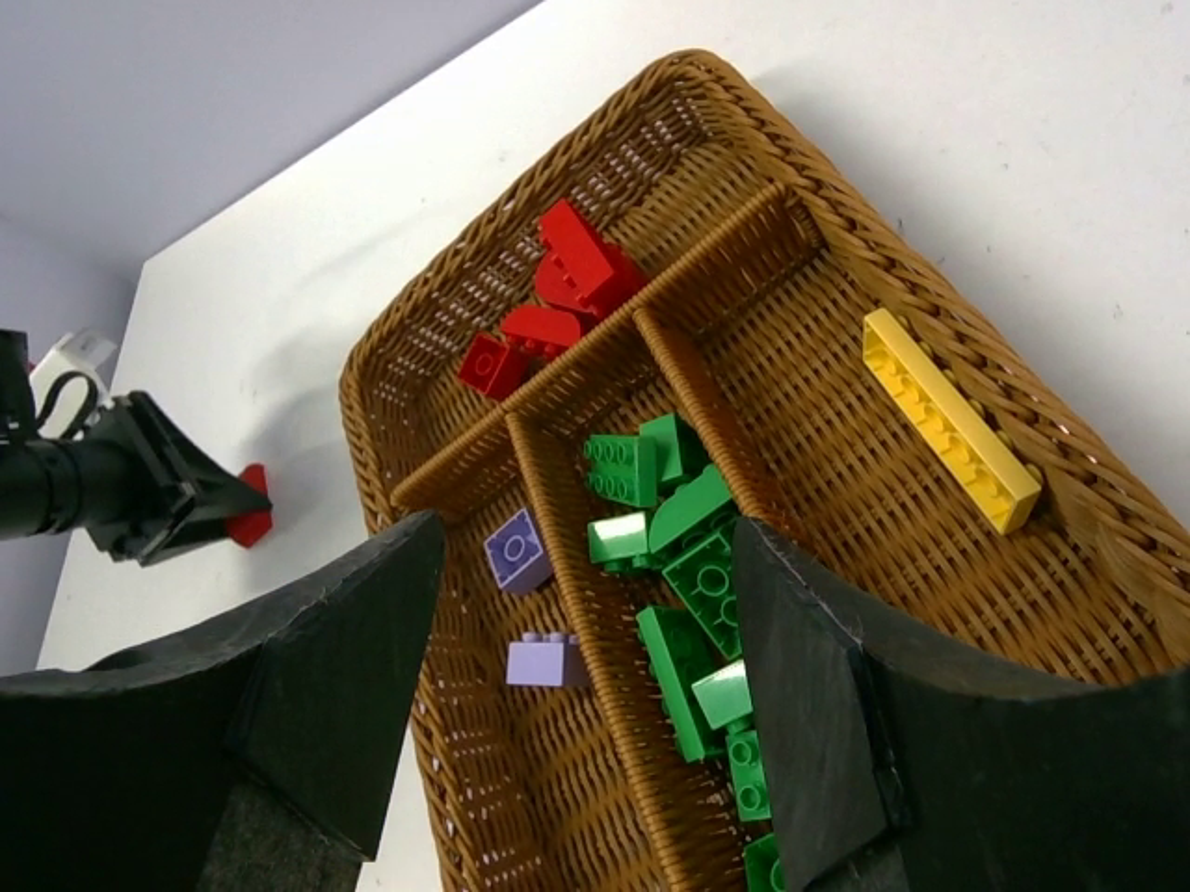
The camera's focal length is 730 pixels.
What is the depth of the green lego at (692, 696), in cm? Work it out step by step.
Actual size ≈ 6.0 cm
Opposite edges: (664, 608), (711, 755)
Size in the image = sqrt((711 - 664)^2 + (755 - 608)^2) = 154 px
Distance from the camera = focal length * actual size / size in the image = 730 * 6.0 / 154 = 28.4 cm
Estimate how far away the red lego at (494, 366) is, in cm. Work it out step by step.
Actual size ≈ 3.2 cm
Opposite edges: (481, 390), (507, 343)
Size in the image = sqrt((507 - 481)^2 + (390 - 343)^2) = 54 px
Distance from the camera = focal length * actual size / size in the image = 730 * 3.2 / 54 = 43.3 cm
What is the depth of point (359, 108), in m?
0.68
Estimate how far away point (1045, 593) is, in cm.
26.0
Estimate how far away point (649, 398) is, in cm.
38.4
